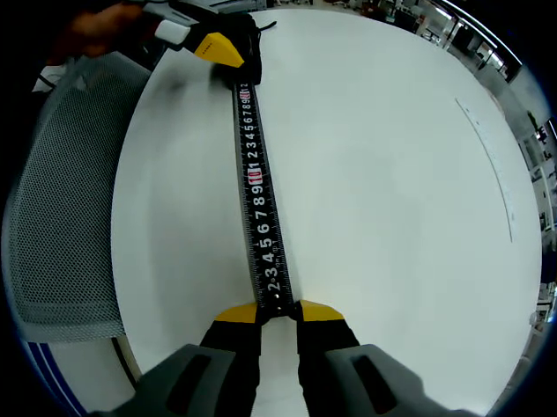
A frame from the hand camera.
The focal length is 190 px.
What is the Euclidean distance between the blade seen at (257, 199) and the spot at (267, 139) in cm? Return JSON.

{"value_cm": 6.3}

what depth is the blade seen at (257, 199) at
(in cm) Return JSON.

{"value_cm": 12.8}

closest to cam between the spot at (419, 118) and the spot at (285, 223)? Return JSON.

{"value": "spot at (285, 223)"}

The spot at (267, 139) vs the spot at (292, 246), which is nearer the lens? Return JSON.

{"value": "spot at (292, 246)"}

Does the spot at (263, 287) or the spot at (343, 89) sit farther from the camera? Return JSON.

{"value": "spot at (343, 89)"}

Please tell me the depth of the spot at (363, 200) as seen from the camera. (in cm) Return JSON.

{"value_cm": 14.0}

The spot at (292, 246) and the spot at (419, 118): distance in cm? Return JSON.

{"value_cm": 22.5}

What's the spatial distance between the spot at (285, 223) and the spot at (343, 89) in cm? Return JSON.

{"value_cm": 17.1}

